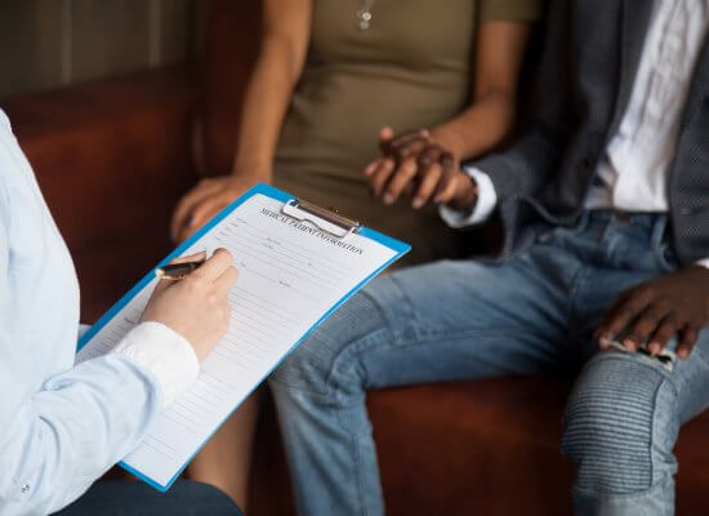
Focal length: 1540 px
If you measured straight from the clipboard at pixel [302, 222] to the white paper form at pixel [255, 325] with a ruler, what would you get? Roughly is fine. About 0.1 m.
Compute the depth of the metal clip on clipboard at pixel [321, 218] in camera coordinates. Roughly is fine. About 1.3 m.
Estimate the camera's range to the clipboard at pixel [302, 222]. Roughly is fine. About 1.3 m.
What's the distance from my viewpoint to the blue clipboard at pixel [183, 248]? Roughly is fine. About 1.3 m.
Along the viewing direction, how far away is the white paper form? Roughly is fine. About 1.2 m.
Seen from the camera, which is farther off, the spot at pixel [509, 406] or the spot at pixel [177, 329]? The spot at pixel [509, 406].
